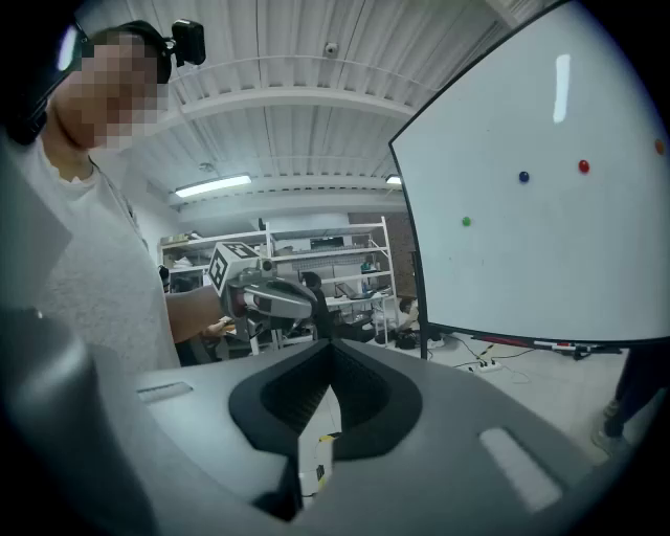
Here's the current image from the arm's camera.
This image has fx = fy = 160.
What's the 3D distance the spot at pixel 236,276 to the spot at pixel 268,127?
2.11 m.
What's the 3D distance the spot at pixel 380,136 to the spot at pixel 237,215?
2.73 m.
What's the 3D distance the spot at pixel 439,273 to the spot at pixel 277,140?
2.27 m.
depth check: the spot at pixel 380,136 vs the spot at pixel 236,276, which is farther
The spot at pixel 380,136.
